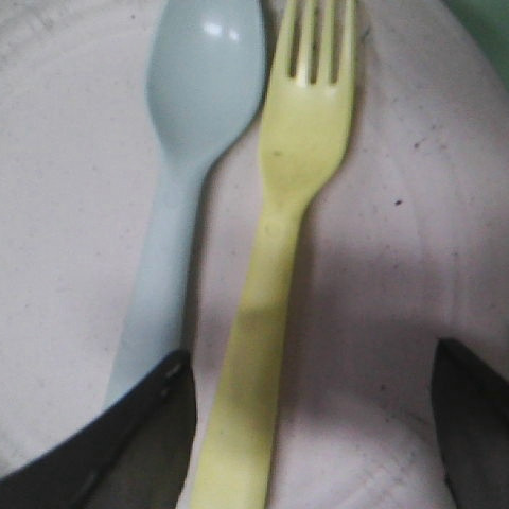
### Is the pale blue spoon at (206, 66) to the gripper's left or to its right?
left

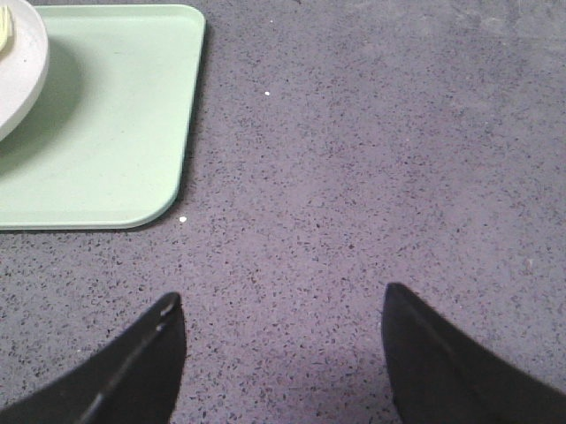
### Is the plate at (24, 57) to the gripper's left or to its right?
left

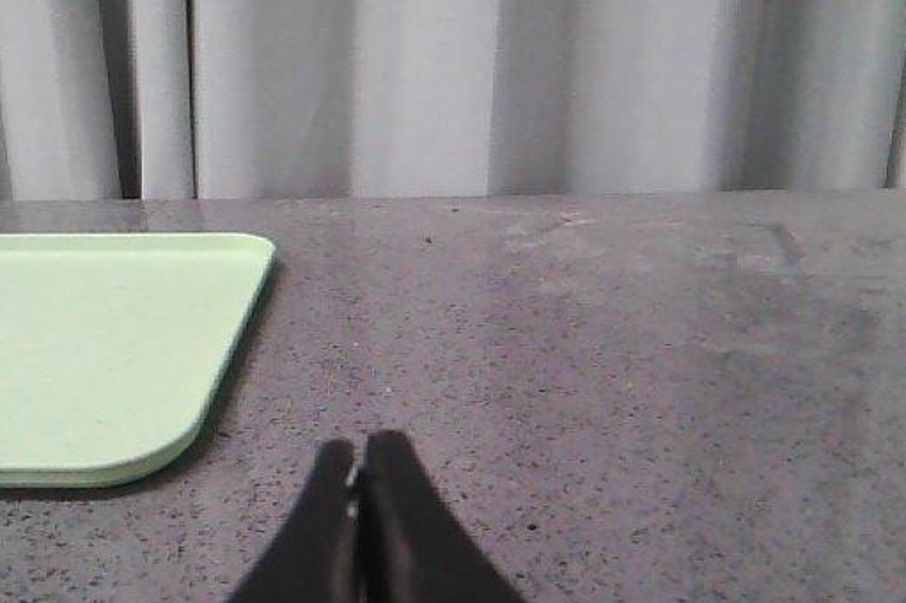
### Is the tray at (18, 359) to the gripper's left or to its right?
left

